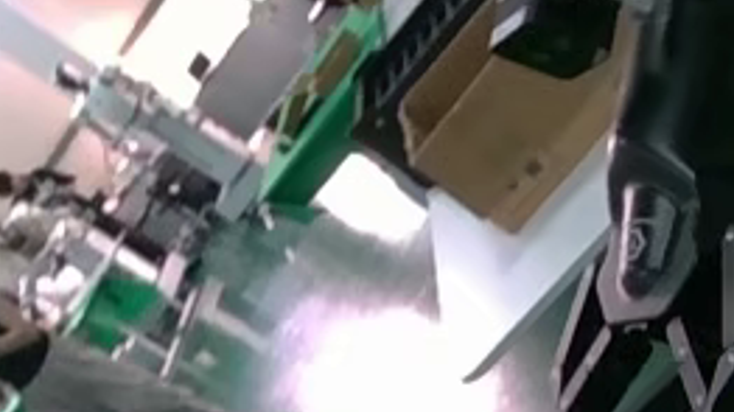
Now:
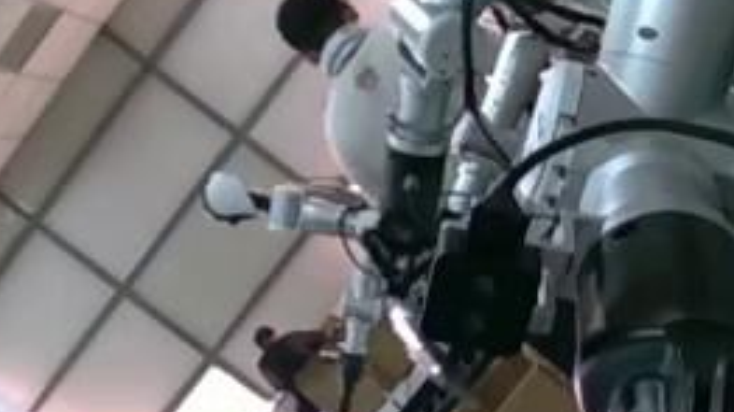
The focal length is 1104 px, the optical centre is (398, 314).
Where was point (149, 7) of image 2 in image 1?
out of view
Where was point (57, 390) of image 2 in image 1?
out of view
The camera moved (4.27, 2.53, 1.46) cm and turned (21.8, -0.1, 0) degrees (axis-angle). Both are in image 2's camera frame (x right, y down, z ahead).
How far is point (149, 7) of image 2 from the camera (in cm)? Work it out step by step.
Match in image 1: out of view, so can't triangulate
Depth ≈ 702.9 cm
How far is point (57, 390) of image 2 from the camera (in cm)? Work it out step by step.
Match in image 1: out of view, so can't triangulate
Depth ≈ 724.5 cm
